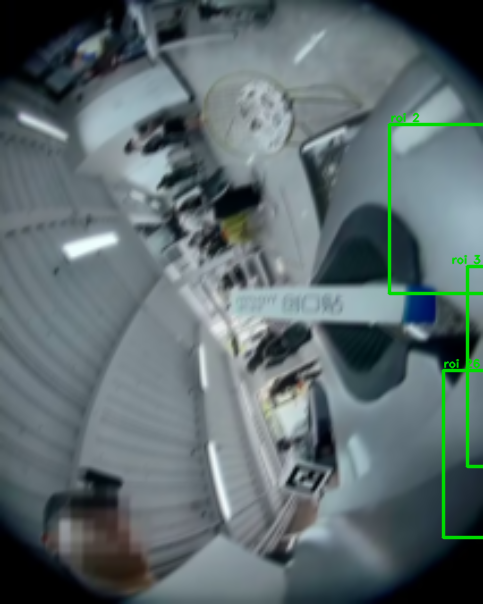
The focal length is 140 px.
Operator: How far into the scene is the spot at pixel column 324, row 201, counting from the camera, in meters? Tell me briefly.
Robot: Depth: 0.40 metres.
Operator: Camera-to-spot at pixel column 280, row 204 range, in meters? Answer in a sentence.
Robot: Its depth is about 1.65 metres.
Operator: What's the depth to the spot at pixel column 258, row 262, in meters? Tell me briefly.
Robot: Maybe 3.74 metres.
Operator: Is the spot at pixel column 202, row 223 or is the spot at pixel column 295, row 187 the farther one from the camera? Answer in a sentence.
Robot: The spot at pixel column 202, row 223 is more distant.
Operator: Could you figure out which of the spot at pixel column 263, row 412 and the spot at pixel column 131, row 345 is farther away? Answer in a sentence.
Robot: My answer is the spot at pixel column 263, row 412.
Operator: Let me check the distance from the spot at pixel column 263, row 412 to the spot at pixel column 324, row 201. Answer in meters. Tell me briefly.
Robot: Around 6.12 metres, point to point.
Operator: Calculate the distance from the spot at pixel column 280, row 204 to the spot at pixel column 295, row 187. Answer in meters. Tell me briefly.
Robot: About 0.44 metres.
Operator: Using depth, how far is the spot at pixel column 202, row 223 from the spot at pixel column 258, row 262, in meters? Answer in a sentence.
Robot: It comes to 2.12 metres.
